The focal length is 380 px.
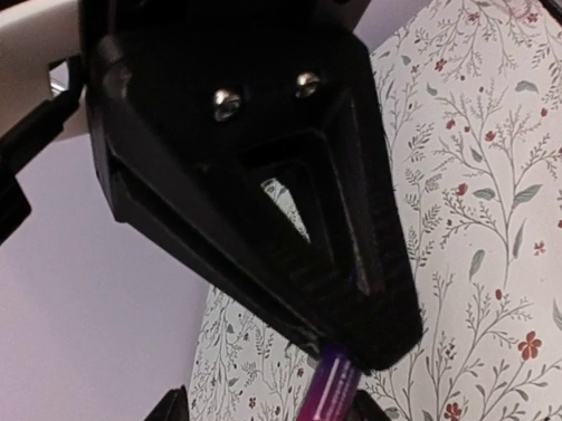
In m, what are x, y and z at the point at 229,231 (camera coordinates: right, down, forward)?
(-0.009, 0.004, 0.069)

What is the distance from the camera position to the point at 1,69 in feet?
0.221

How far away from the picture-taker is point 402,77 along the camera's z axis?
1.512 ft

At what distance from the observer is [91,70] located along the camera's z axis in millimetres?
72

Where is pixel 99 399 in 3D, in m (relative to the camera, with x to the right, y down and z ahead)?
(-0.304, 0.320, 0.541)

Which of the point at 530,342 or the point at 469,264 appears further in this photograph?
the point at 469,264

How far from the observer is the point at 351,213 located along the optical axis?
88 millimetres

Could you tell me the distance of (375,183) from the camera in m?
0.084

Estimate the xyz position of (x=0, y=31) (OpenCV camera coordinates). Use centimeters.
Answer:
(-6.1, -3.9, 6.1)

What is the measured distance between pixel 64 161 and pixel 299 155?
0.744m

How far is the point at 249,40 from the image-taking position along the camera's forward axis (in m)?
0.077

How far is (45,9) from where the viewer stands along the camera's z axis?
0.066 metres

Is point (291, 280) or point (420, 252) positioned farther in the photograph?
point (420, 252)

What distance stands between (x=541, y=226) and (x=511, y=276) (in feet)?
0.141

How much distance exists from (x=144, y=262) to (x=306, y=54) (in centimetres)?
69.4

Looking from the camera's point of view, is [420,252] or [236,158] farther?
[420,252]

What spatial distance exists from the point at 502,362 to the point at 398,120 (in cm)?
30.6

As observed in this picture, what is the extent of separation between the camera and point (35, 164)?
0.648m

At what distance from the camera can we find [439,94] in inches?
15.23

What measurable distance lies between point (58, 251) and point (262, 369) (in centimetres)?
42.9

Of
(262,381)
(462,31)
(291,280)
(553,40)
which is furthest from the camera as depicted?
(262,381)

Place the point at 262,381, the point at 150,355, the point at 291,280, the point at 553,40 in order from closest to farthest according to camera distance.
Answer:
the point at 291,280 → the point at 553,40 → the point at 262,381 → the point at 150,355

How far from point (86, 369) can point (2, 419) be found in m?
0.176
